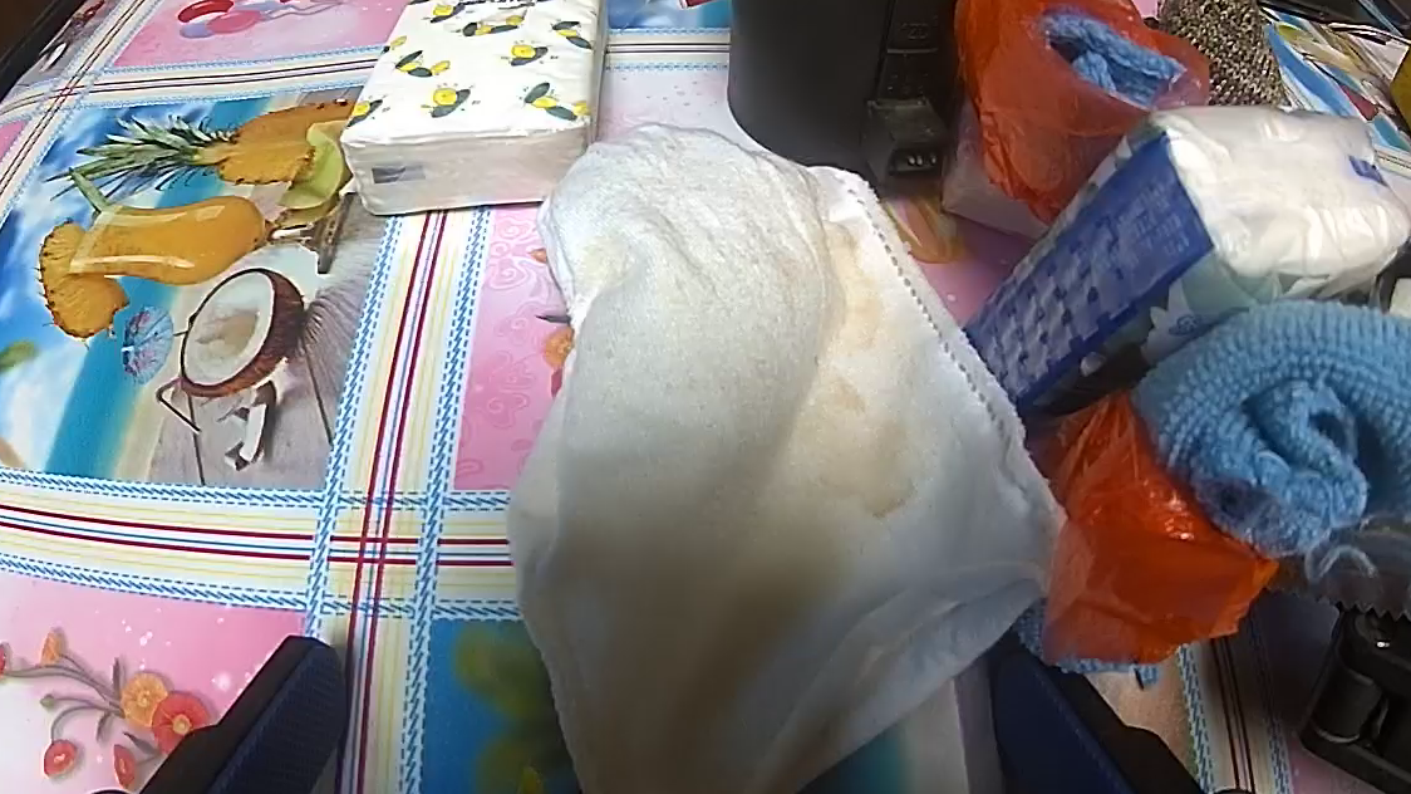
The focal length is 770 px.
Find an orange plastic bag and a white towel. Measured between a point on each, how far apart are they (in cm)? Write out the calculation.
Orange plastic bag: pixel (1052, 62), depth ≈ 10.2 cm
White towel: pixel (752, 454), depth ≈ 10.9 cm
Gap in the image plane ≈ 7.8 cm
Depth gap = 10.9 - 10.2 = 0.7 cm
Distance = sqrt(gap in the image plane^2 + depth gap^2) = sqrt(7.8^2 + 0.7^2) = 7.8 cm
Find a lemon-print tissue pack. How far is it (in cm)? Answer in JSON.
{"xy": [477, 88], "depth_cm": 14.8}
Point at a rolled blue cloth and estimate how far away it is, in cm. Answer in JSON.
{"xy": [1306, 429], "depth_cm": 6.2}
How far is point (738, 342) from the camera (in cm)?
11.3
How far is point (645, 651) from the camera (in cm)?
10.0
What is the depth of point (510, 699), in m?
0.111
